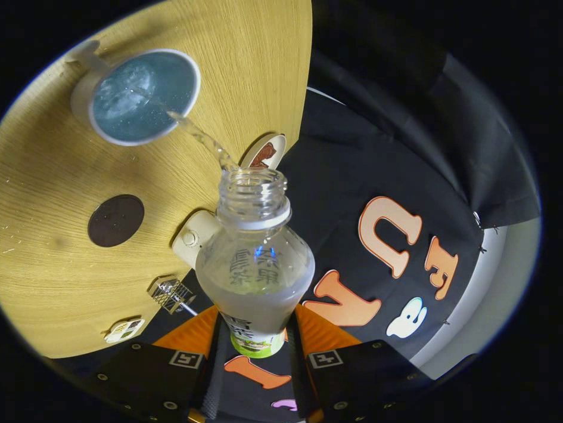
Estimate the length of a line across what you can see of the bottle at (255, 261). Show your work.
True size ≈ 5.4 cm
Endpoints: (204, 246), (312, 278)
Size in pixels = √((312 - 204)² + (278 - 246)²) = 113 px
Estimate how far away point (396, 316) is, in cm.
56.5
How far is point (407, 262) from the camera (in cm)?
61.8
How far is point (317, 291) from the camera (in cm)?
59.2
